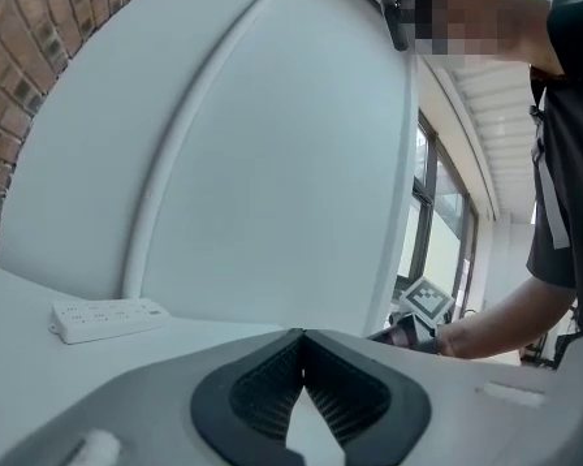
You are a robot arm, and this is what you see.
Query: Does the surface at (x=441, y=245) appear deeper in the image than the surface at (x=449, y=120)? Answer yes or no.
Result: yes
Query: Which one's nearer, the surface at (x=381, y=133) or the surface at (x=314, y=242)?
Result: the surface at (x=314, y=242)
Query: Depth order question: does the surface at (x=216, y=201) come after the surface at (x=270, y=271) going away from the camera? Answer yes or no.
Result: no
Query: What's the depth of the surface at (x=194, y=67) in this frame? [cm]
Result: 40.4 cm
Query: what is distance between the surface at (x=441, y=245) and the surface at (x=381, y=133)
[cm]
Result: 192.9 cm
